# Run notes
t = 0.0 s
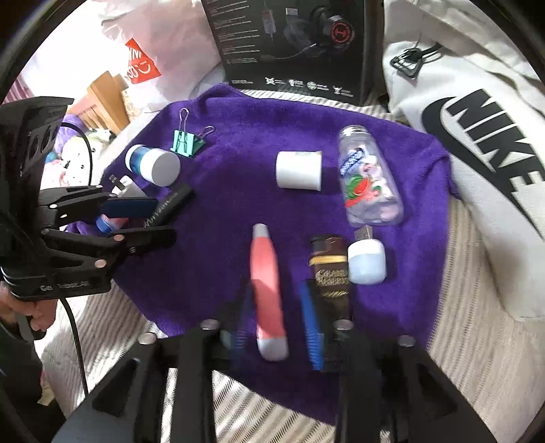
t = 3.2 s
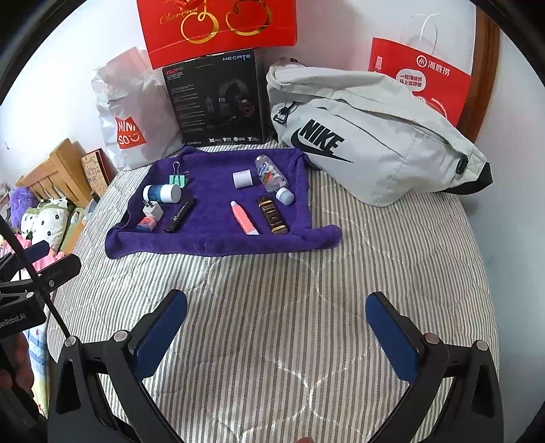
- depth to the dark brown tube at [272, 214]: 32 cm
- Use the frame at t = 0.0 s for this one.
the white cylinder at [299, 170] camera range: 14 cm
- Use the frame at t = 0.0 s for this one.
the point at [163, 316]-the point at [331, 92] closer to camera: the point at [163, 316]
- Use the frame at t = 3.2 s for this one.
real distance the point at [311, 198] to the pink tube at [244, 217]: 12 cm
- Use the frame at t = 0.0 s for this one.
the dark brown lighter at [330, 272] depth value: 12 cm
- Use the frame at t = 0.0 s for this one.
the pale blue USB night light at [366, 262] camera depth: 11 cm
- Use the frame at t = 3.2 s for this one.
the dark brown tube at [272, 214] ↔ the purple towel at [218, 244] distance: 10 cm
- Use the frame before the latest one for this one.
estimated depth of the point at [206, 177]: 19 cm
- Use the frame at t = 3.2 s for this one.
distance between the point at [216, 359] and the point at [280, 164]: 35 cm
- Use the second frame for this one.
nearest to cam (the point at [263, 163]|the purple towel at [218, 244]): the purple towel at [218, 244]
